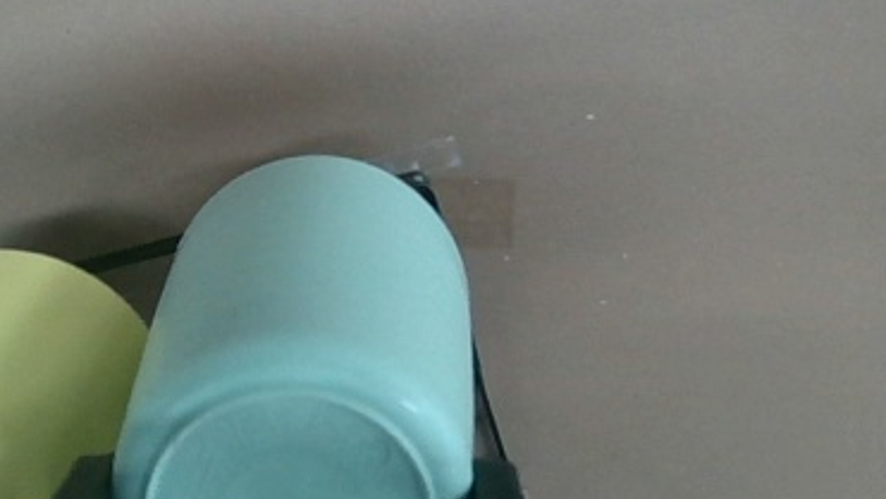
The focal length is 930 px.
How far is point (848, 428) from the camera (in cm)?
32.1
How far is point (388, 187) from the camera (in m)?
0.204
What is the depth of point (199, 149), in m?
0.285
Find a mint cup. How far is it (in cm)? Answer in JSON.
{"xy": [309, 383], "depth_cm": 13.3}
